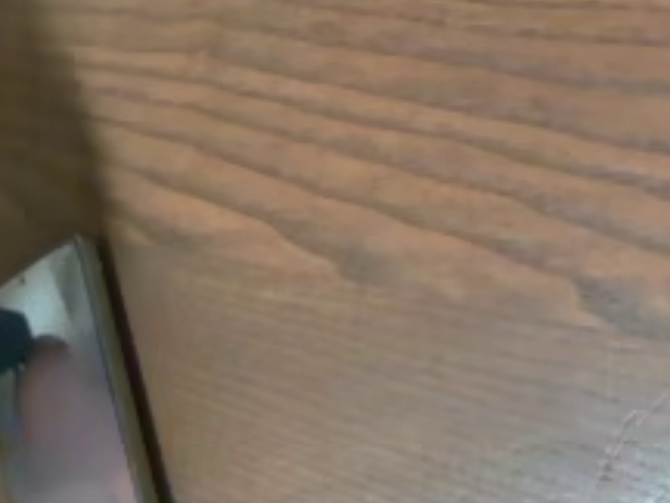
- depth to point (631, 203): 0.26 m
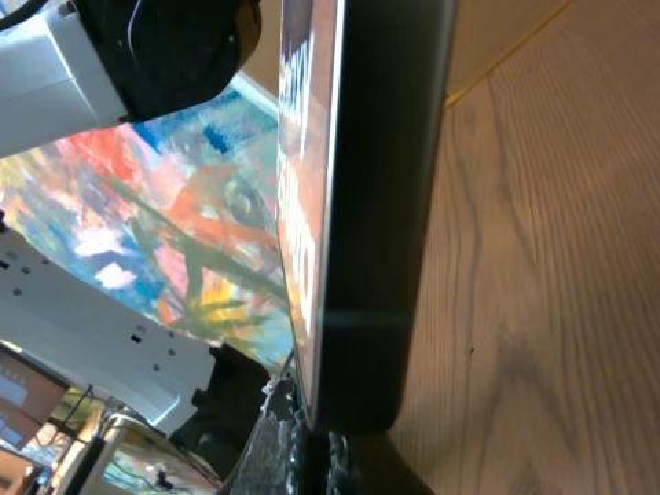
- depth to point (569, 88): 0.50 m
